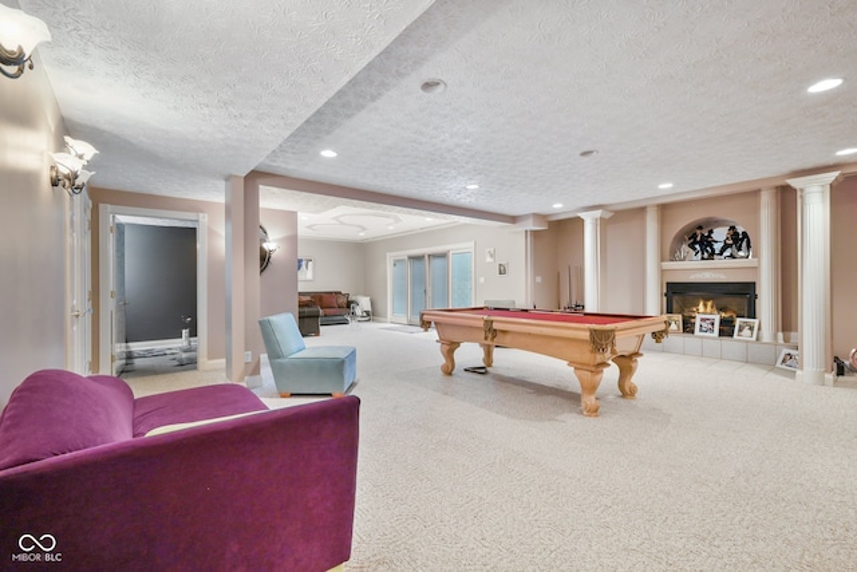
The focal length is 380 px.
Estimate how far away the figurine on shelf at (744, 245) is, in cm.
542.2
